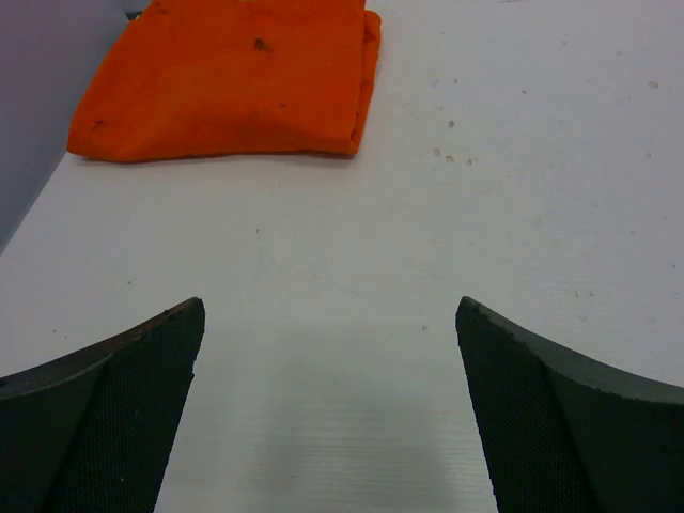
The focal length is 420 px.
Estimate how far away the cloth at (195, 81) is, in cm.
33.8
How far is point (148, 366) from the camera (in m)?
0.11
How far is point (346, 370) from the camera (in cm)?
21.8
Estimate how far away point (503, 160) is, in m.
0.29
